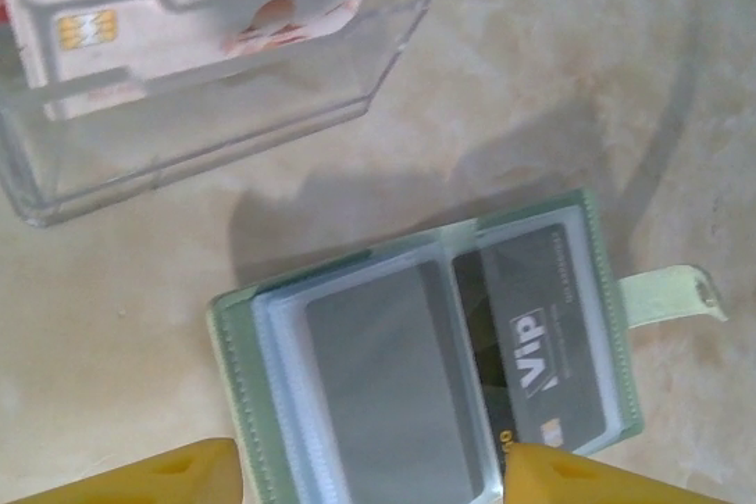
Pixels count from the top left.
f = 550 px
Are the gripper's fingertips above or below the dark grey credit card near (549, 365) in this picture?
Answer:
below
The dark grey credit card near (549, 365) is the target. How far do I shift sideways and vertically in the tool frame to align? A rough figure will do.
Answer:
right 7 centimetres, down 5 centimetres
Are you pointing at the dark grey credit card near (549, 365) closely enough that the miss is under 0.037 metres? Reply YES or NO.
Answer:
NO
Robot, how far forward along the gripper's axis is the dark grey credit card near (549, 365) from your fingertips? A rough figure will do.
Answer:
roughly 10 centimetres
